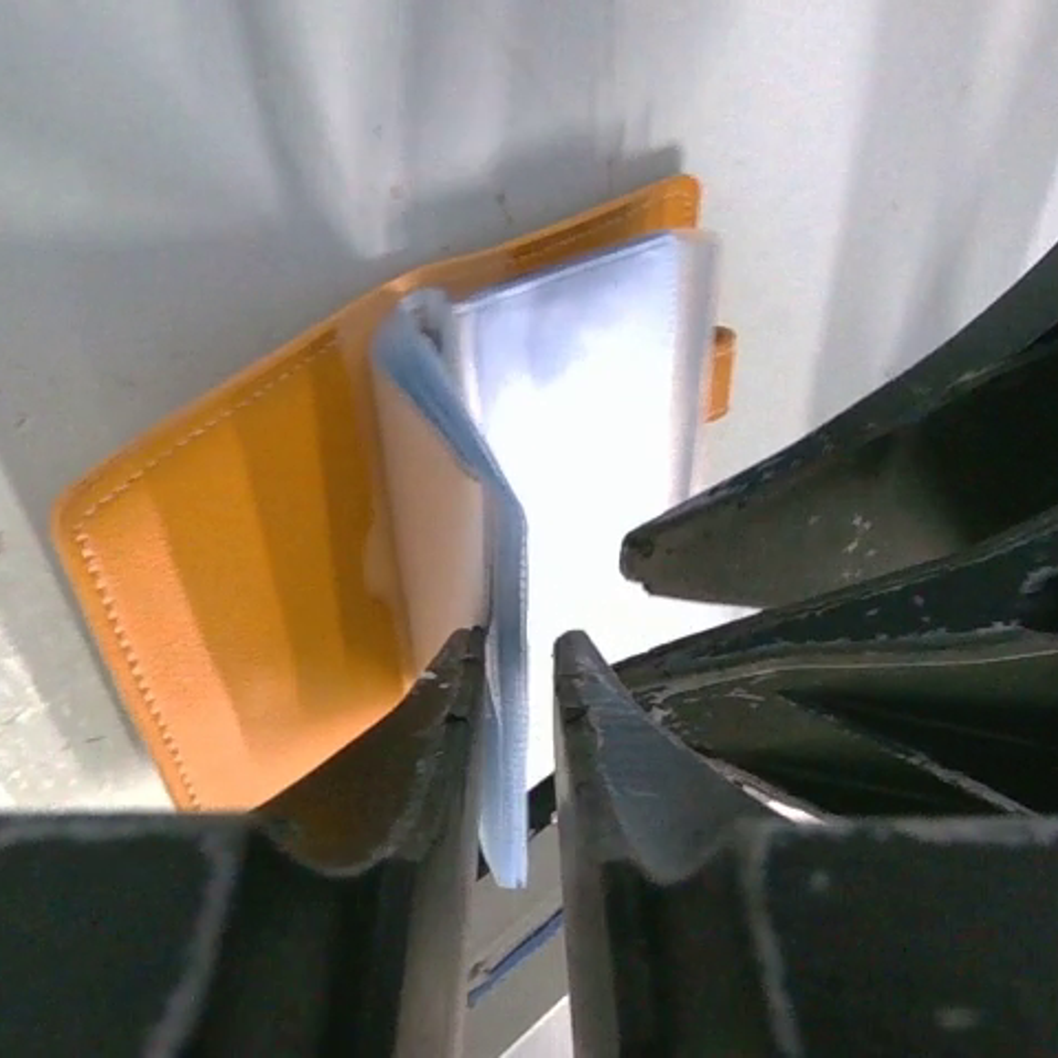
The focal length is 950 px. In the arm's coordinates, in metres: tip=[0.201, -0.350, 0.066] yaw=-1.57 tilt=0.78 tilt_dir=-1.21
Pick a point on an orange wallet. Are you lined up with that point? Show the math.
Orange wallet: at (228, 527)
Spot straight below the gripper: (329, 511)
Gap right in the image ≈ -0.019 m
Gap up in the image ≈ 0.005 m
Image right, in the arm's axes = (cos(yaw), sin(yaw)) = (cos(-1.57), sin(-1.57)) = (0.001, -1.000)
Image up, in the arm's axes = (-sin(yaw), cos(yaw)) = (1.000, 0.001)
Move = gap right × image right + gap up × image up = -0.019 × (0.001, -1.000) + 0.005 × (1.000, 0.001) = (0.005, 0.019) m
Goal = tip + move = (0.201, -0.350) + (0.005, 0.019) = (0.206, -0.331) m
Length of the move = √(0.005² + 0.019²) = 0.01965 m
Lined up (within 0.02 m)? 0.01965 < 0.02, so yes
